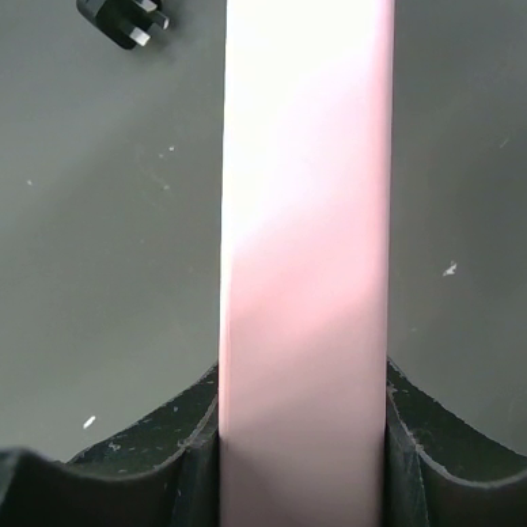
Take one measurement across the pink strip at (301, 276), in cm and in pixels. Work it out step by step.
Real size ≈ 2.6 cm
Opposite edges: (221, 275), (387, 278)
Apparent size = sqrt((387 - 221)^2 + (278 - 275)^2) = 166 px
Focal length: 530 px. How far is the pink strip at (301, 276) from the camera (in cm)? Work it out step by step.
Depth = focal length * real size / apparent size = 530 * 2.6 / 166 = 8.3 cm
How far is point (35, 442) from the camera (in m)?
0.266
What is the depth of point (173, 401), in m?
0.102
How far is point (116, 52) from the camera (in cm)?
30.1
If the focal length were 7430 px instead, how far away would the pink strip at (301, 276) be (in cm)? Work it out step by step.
Depth = focal length * real size / apparent size = 7430 * 2.6 / 166 = 116.4 cm
